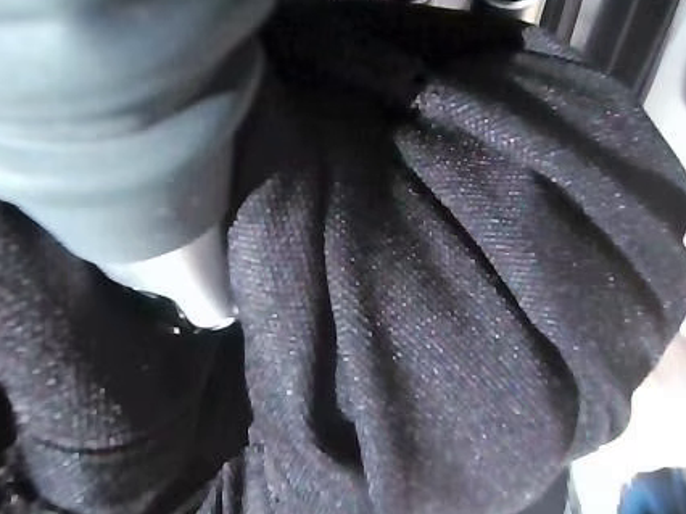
How much distance separates the camera from point <593, 100> (metres)? Leave out the unit.
Answer:
0.085
Estimate the camera's range to point <590, 137>. [metres] Leave out the unit.
Answer:
0.082
Given 0.1 metres, is point <123, 266> nearer the camera than that?
Answer:
Yes.
